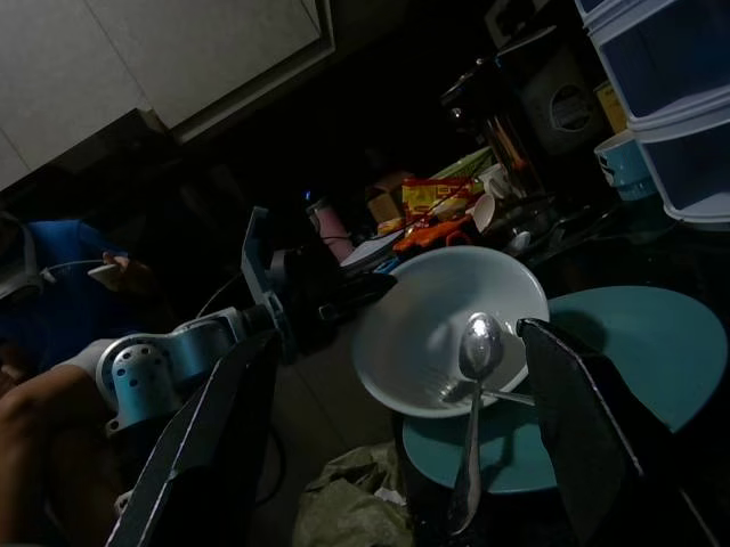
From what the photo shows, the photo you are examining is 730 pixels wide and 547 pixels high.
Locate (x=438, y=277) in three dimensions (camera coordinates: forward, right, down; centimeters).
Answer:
(39.1, 5.8, 1.4)

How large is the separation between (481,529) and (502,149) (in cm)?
58.0

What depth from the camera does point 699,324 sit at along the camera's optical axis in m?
0.292

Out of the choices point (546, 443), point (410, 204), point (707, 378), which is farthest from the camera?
point (410, 204)

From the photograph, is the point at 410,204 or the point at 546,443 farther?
the point at 410,204

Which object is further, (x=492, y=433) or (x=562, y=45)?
(x=562, y=45)

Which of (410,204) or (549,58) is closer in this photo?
(549,58)

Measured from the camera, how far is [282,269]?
0.382m

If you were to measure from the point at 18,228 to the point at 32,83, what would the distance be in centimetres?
37.3

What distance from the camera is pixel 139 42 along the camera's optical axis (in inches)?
46.10

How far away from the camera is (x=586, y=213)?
65.0 centimetres

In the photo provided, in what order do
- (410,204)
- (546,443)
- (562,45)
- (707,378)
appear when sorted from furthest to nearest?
(410,204) > (562,45) > (707,378) > (546,443)

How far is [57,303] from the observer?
3.536 ft

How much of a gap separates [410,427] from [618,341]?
16.9 cm

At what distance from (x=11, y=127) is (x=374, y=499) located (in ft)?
4.476

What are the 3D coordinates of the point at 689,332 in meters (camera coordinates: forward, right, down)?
(0.295, 0.204, 0.046)

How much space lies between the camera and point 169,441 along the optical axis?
0.069 meters

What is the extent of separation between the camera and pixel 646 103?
44.5cm

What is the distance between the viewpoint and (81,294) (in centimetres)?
111.1

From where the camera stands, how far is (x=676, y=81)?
17.12 inches

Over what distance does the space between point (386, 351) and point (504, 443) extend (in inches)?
4.67

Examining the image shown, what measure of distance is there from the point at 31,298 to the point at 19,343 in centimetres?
10.6

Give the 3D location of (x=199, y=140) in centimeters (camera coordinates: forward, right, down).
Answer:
(131.4, -48.4, -34.1)
